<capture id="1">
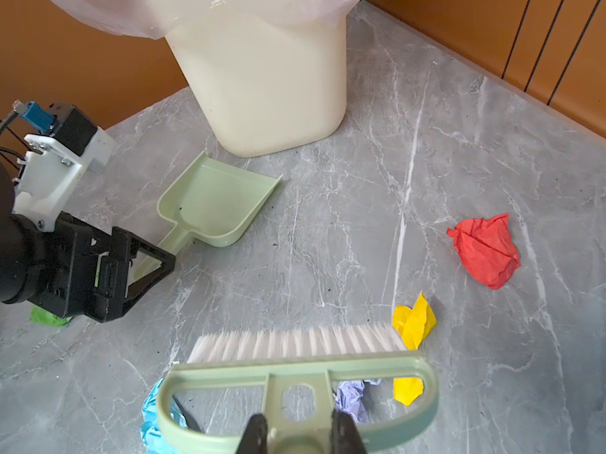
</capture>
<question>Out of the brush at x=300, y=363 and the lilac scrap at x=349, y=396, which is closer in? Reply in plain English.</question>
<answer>Looks like the brush.</answer>
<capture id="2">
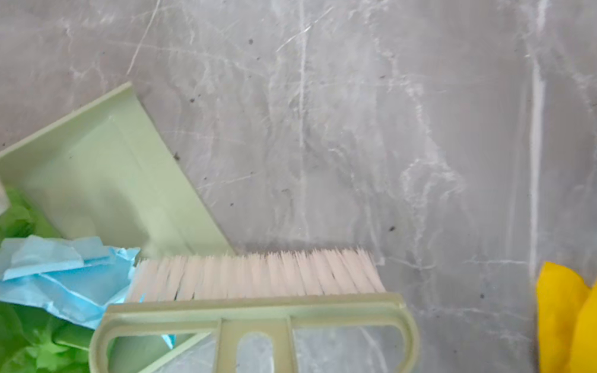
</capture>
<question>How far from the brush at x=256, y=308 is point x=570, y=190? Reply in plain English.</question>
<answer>About 0.169 m, straight-line.</answer>
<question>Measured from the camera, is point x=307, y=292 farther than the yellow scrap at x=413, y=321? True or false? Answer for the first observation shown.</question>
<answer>True</answer>
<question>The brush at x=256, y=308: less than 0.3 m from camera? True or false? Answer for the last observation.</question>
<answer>True</answer>
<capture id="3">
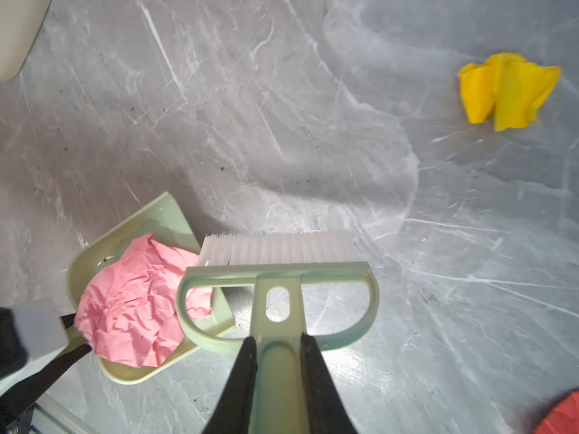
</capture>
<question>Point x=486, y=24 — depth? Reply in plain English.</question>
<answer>Looks like 0.191 m.</answer>
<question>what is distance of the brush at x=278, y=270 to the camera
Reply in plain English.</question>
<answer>Its depth is about 0.123 m.</answer>
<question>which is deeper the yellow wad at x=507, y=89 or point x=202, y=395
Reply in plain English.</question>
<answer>Point x=202, y=395, I'd say.</answer>
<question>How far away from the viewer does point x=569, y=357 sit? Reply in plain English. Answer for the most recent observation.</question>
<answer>Depth: 0.183 m.</answer>
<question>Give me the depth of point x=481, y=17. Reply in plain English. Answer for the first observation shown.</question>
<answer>It's roughly 0.486 m from the lens.</answer>
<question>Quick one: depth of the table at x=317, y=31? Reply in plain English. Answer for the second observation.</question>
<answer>The camera is 0.229 m from the table at x=317, y=31.</answer>
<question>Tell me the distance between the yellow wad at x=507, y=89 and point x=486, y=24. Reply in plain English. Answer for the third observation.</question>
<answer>It comes to 0.059 m.</answer>
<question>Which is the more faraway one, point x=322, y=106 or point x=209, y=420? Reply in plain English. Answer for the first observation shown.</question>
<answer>That would be point x=322, y=106.</answer>
